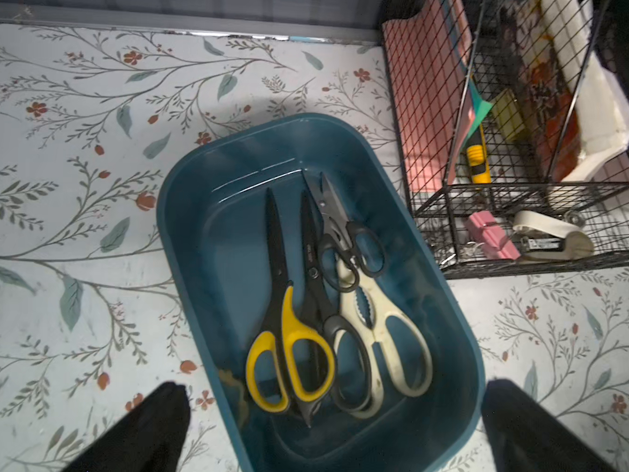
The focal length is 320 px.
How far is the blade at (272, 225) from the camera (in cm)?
28.0
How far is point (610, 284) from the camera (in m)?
0.329
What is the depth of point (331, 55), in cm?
36.3
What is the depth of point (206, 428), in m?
0.231
